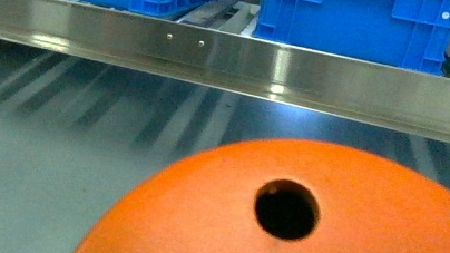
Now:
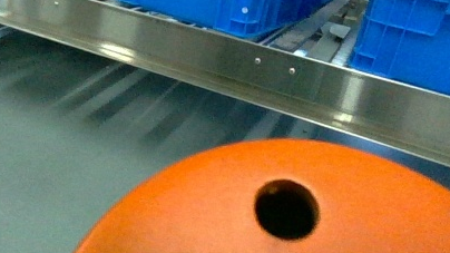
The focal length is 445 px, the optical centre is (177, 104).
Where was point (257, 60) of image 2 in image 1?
[169, 36]
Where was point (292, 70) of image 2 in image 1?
[201, 43]
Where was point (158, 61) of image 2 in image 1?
[77, 45]
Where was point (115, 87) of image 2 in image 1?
[44, 77]
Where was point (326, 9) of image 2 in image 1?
out of view
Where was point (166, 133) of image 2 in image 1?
[96, 118]
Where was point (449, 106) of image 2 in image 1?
[338, 64]
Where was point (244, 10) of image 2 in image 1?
out of view
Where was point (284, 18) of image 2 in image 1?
out of view
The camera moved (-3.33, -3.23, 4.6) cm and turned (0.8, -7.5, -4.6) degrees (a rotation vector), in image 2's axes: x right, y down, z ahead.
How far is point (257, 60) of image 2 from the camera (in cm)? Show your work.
Same point in image 1: (169, 36)
Lens distortion: small
Corrected for the turn = (169, 36) rotated by (-0.8, 7.5, 4.6) degrees = (233, 44)
Shift in x = 233 - 257 = -24 px
Pixels from centre = 233 - 177 = 56 px
Depth = (focal length * move right - pixels from centre * move ahead) / shift = (445 * (-3.33) - 56 * 4.6) / (-24) = (-1481.85 - 257.6) / (-24) = -1739.45 / (-24) = 72.5 cm
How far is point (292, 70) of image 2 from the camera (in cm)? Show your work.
Same point in image 1: (201, 43)
Lens distortion: small
Corrected for the turn = (201, 43) rotated by (-0.8, 7.5, 4.6) degrees = (265, 53)
Shift in x = 265 - 292 = -27 px
Pixels from centre = 265 - 177 = 88 px
Depth = (focal length * move right - pixels from centre * move ahead) / shift = (445 * (-3.33) - 88 * 4.6) / (-27) = (-1481.85 - 404.8) / (-27) = -1886.65 / (-27) = 69.9 cm
